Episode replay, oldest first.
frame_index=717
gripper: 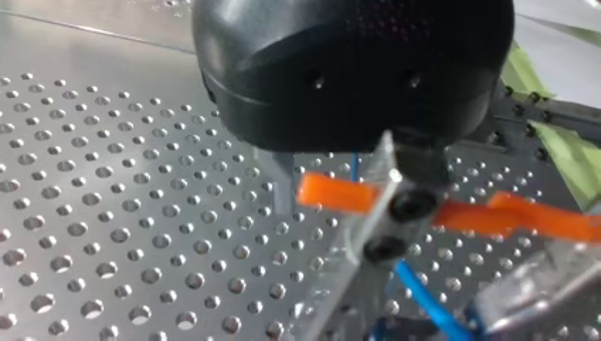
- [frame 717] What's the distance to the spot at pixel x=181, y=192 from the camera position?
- 24 centimeters.
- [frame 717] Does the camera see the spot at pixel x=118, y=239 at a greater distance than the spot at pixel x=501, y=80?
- No.
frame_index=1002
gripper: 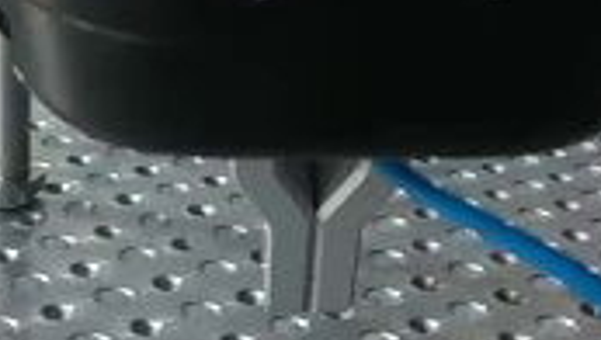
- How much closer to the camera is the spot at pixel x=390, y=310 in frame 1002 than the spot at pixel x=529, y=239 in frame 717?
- 4 centimeters.
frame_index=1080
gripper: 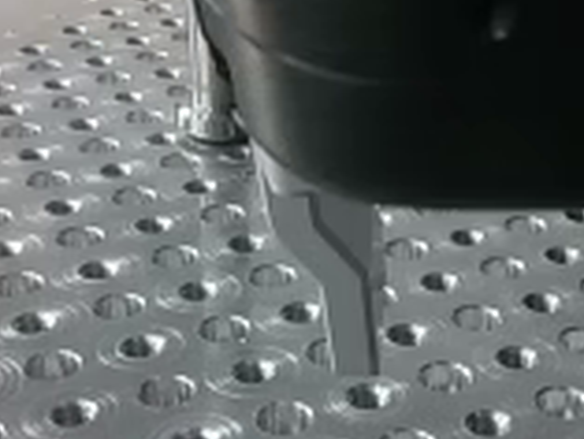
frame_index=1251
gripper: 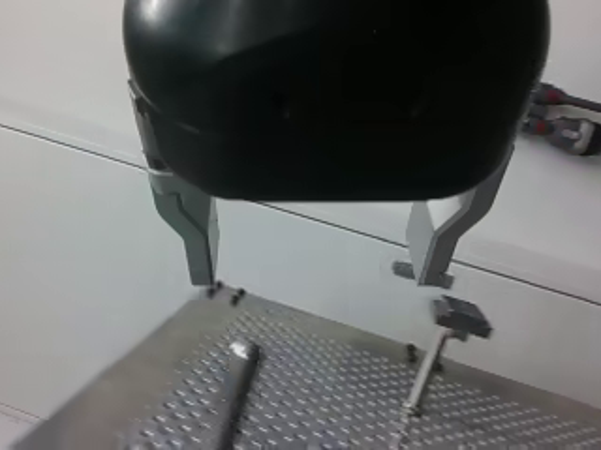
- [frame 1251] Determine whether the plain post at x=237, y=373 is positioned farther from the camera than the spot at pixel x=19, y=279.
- No.
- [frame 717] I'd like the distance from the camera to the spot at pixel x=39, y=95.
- 27 centimeters.
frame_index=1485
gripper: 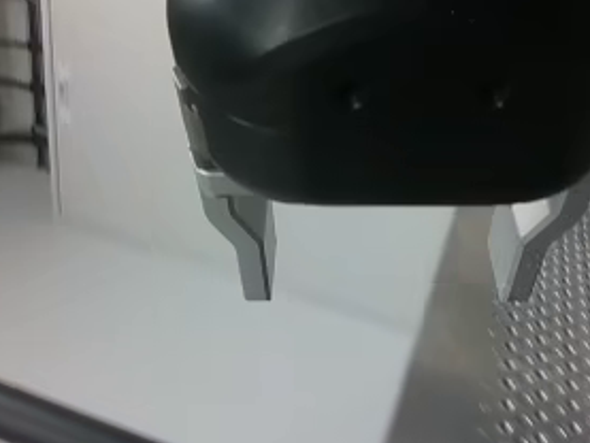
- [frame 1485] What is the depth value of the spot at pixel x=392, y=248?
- 145 centimeters.
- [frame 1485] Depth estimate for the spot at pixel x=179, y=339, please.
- 139 centimeters.
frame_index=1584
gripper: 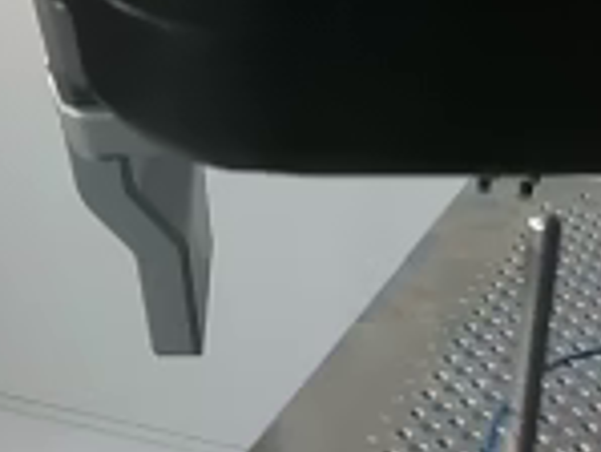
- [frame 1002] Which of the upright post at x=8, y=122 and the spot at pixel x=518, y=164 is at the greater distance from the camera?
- The spot at pixel x=518, y=164.
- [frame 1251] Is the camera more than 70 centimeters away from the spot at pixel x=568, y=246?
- Yes.
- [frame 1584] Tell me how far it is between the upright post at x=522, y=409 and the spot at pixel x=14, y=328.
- 143 centimeters.
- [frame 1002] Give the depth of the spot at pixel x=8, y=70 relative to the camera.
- 25 centimeters.
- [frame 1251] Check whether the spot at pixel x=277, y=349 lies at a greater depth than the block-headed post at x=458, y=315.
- Yes.
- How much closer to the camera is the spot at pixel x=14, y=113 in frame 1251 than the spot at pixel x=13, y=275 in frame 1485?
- 21 centimeters.
